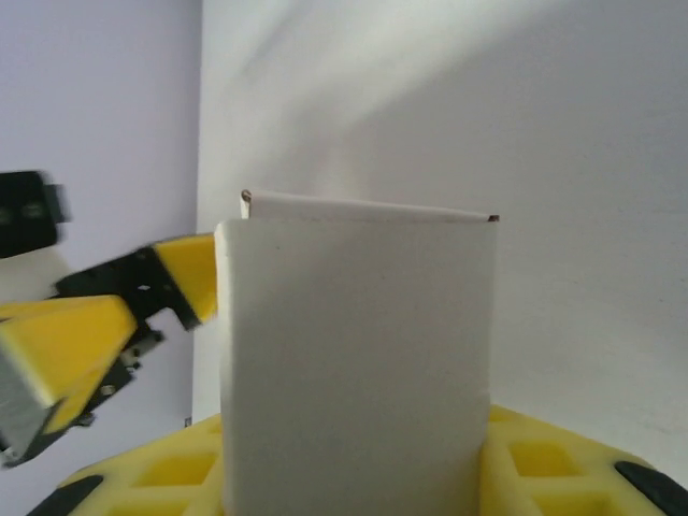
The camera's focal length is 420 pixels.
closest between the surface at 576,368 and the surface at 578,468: the surface at 578,468
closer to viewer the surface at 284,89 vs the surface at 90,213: the surface at 284,89
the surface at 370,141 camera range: 242 millimeters
